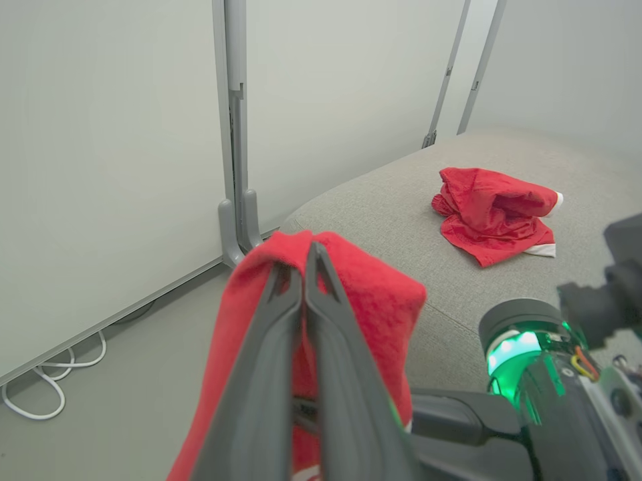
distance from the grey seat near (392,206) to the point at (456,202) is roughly 112 mm
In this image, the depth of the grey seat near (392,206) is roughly 579 mm.
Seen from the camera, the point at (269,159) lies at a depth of 853 mm.
